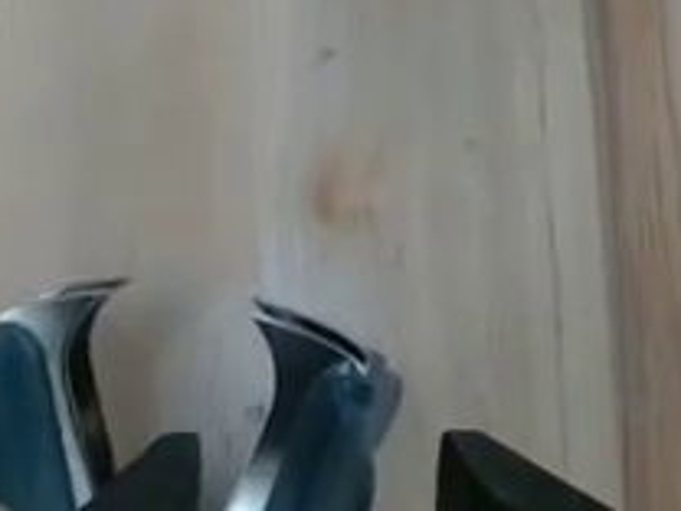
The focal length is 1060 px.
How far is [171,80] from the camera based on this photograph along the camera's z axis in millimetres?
147

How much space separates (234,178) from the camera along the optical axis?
14.4cm

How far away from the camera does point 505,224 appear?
139 mm

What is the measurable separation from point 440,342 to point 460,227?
0.049 feet

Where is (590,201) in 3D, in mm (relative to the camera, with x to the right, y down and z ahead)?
(31, -7, 139)

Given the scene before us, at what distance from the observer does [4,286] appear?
144 millimetres

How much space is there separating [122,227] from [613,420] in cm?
6.8

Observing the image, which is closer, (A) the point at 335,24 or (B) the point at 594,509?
(B) the point at 594,509

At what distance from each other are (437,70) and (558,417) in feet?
0.16

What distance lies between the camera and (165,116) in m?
0.15

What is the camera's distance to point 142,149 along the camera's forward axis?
0.15m

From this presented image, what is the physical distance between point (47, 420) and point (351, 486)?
3.6 cm

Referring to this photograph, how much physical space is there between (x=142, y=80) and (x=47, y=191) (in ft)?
0.07

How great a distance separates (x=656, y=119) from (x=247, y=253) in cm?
5.5

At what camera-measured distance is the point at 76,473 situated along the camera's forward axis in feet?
0.41

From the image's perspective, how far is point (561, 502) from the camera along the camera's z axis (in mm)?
93

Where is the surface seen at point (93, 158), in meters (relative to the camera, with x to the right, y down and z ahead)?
(-0.034, -0.013, 0.146)

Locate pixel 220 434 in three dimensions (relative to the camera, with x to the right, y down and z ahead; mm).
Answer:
(-16, 23, 138)

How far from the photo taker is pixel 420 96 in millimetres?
143
